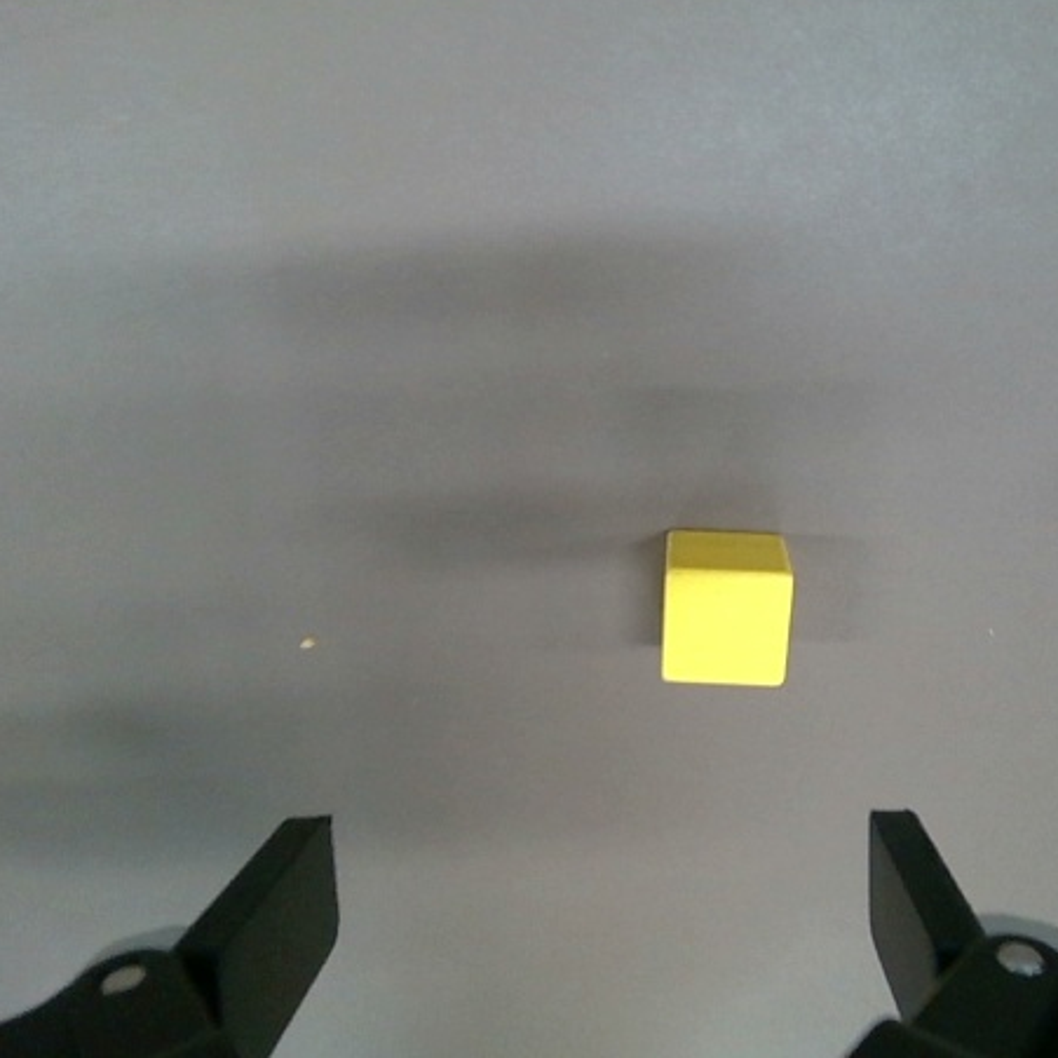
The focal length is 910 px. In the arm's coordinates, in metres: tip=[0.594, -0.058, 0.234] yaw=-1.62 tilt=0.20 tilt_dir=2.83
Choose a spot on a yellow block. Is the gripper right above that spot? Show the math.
Yellow block: pixel (728, 589)
Going straight down, the gripper lands at: (659, 470)
Error right in the image ~ 0.029 m
Error up in the image ~ -0.035 m
Image right, in the arm's axes = (cos(yaw), sin(yaw)) = (cos(-1.62), sin(-1.62)) = (-0.049, -0.999)
Image up, in the arm's axes = (-sin(yaw), cos(yaw)) = (0.999, -0.049)
Move = error right * image right + error up * image up = 0.029 * (-0.049, -0.999) + (-0.035) * (0.999, -0.049) = (-0.036, -0.027) m
Target = tip + move = (0.594, -0.058) + (-0.036, -0.027) = (0.558, -0.085) m
Length of the move = sqrt((-0.036)**2 + (-0.027)**2) = 0.045 m
Lined up (within 0.02 m)? 0.045 >= 0.02, so no
